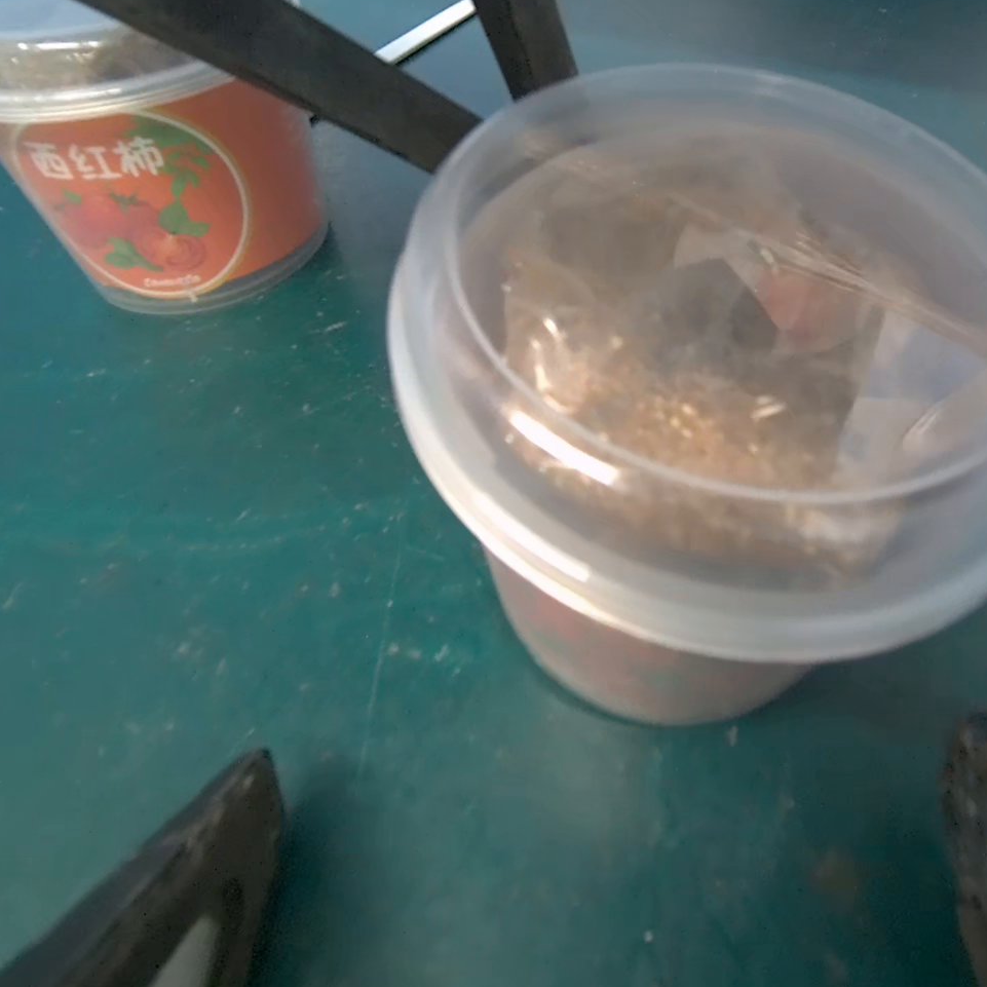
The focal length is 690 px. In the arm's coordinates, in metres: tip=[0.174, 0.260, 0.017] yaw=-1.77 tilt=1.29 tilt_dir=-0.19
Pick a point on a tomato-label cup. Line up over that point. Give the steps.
Tomato-label cup: pixel (141, 188)
Spot straight below the gripper: (596, 834)
Gap right in the picture ≈ -0.103 m
Gap up in the picture ≈ 0.111 m
Picture right, in the arm's axes = (cos(yaw), sin(yaw)) = (cos(-1.77), sin(-1.77)) = (-0.198, -0.980)
Picture up, in the arm's axes = (-sin(yaw), cos(yaw)) = (0.980, -0.198)
Move = gap right · picture right + gap up · picture up = -0.103 · (-0.198, -0.980) + 0.111 · (0.980, -0.198) = (0.129, 0.079) m
Target = tip + move = (0.174, 0.260) + (0.129, 0.079) = (0.303, 0.339) m
Length of the move = √(0.129² + 0.079²) = 0.151 m
Lined up before moving (within 0.02 m)? 0.151 ≥ 0.02, so no
